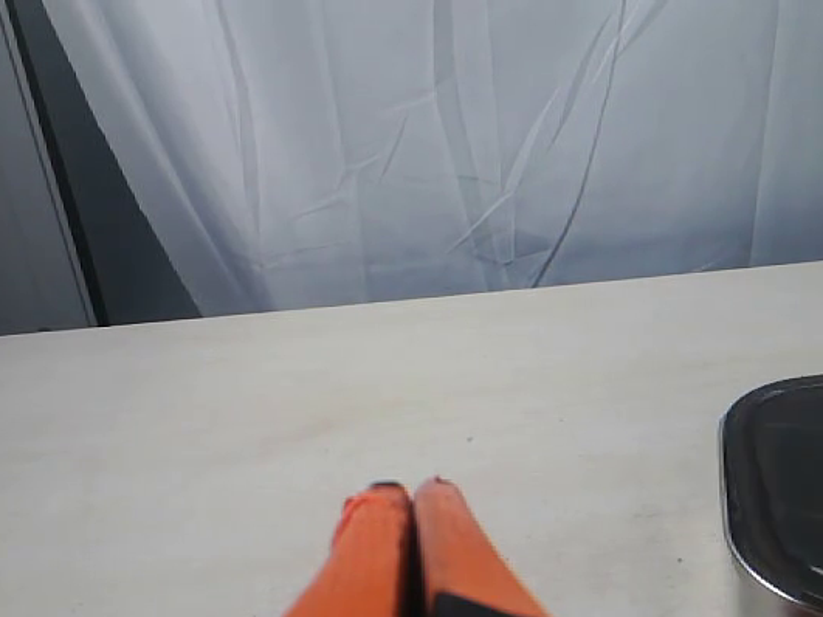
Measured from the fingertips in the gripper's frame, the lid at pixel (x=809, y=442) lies 7.6in to the right, 4.1in down and 8.9in forward.
